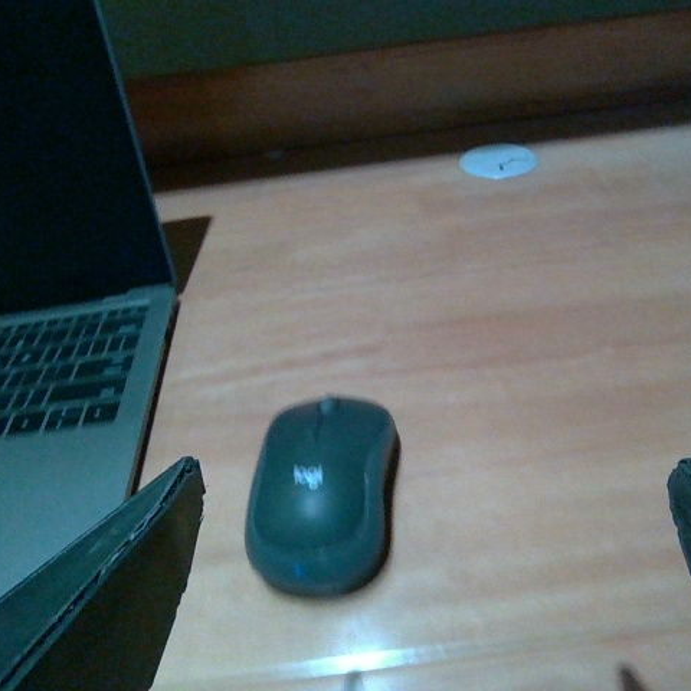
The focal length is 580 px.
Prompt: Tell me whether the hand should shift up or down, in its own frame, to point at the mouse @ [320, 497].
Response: down

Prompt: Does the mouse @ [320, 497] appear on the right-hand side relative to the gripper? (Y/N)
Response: N

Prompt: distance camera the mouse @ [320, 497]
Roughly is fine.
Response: 22 cm

